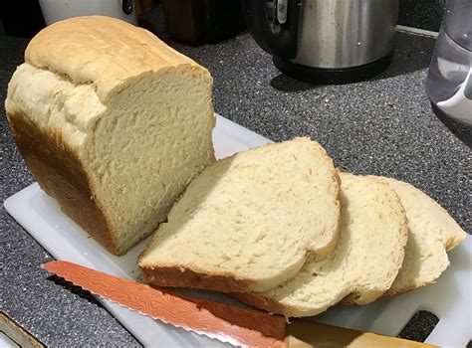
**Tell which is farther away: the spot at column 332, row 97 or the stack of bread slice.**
the spot at column 332, row 97

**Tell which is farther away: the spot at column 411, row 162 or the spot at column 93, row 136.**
the spot at column 411, row 162

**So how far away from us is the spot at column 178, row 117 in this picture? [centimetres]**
68.5 centimeters

